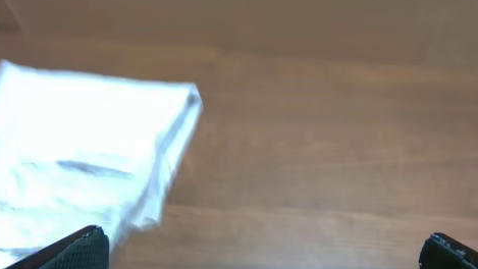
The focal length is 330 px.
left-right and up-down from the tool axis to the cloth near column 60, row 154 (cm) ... left by 24.8 / down by 12.9
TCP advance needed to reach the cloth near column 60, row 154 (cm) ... 26.9
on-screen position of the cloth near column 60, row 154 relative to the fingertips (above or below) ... above
